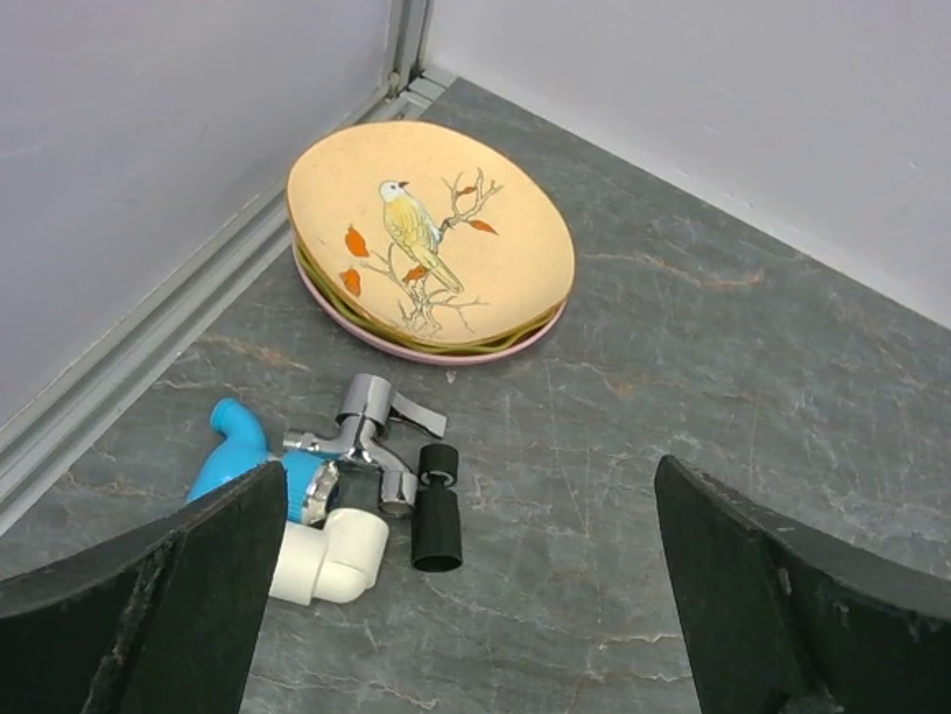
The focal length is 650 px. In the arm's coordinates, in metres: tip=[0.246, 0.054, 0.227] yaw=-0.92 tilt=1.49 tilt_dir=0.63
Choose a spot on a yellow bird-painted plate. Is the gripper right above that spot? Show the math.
Yellow bird-painted plate: pixel (428, 239)
Going straight down, the gripper lands at: (365, 674)
Error right in the picture ≈ 0.012 m
Error up in the picture ≈ 0.279 m
Picture right, in the arm's axes = (cos(yaw), sin(yaw)) = (cos(-0.92), sin(-0.92)) = (0.606, -0.796)
Picture up, in the arm's axes = (-sin(yaw), cos(yaw)) = (0.796, 0.606)
Move = error right × picture right + error up × picture up = 0.012 × (0.606, -0.796) + 0.279 × (0.796, 0.606) = (0.229, 0.160) m
Target = tip + move = (0.246, 0.054) + (0.229, 0.160) = (0.475, 0.214) m
Distance to move = √(0.229² + 0.160²) = 0.279 m
Lined up (within 0.02 m)? 0.279 ≥ 0.02, so no
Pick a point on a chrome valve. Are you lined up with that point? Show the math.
Chrome valve: pixel (362, 431)
Going straight down, the gripper lands at: (365, 674)
Error right in the picture ≈ -0.016 m
Error up in the picture ≈ 0.124 m
Picture right, in the arm's axes = (cos(yaw), sin(yaw)) = (cos(-0.92), sin(-0.92)) = (0.606, -0.796)
Picture up, in the arm's axes = (-sin(yaw), cos(yaw)) = (0.796, 0.606)
Move = error right × picture right + error up × picture up = -0.016 × (0.606, -0.796) + 0.124 × (0.796, 0.606) = (0.089, 0.088) m
Target = tip + move = (0.246, 0.054) + (0.089, 0.088) = (0.335, 0.142) m
Distance to move = √(0.089² + 0.088²) = 0.125 m
Lined up (within 0.02 m)? 0.125 ≥ 0.02, so no
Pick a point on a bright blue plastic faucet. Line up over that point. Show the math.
Bright blue plastic faucet: pixel (236, 459)
Going straight down, the gripper lands at: (365, 674)
Error right in the picture ≈ -0.080 m
Error up in the picture ≈ 0.098 m
Picture right, in the arm's axes = (cos(yaw), sin(yaw)) = (cos(-0.92), sin(-0.92)) = (0.606, -0.796)
Picture up, in the arm's axes = (-sin(yaw), cos(yaw)) = (0.796, 0.606)
Move = error right × picture right + error up × picture up = -0.080 × (0.606, -0.796) + 0.098 × (0.796, 0.606) = (0.030, 0.123) m
Target = tip + move = (0.246, 0.054) + (0.030, 0.123) = (0.276, 0.177) m
Distance to move = √(0.030² + 0.123²) = 0.127 m
Lined up before moving (within 0.02 m)? 0.127 ≥ 0.02, so no
